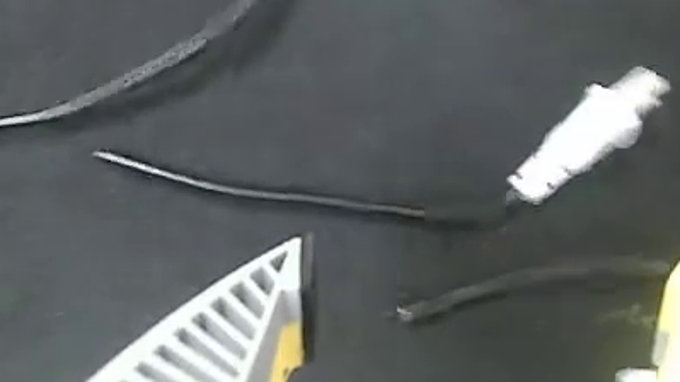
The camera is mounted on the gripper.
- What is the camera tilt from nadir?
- 11 degrees
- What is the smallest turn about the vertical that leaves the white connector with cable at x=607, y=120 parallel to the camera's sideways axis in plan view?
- 43 degrees
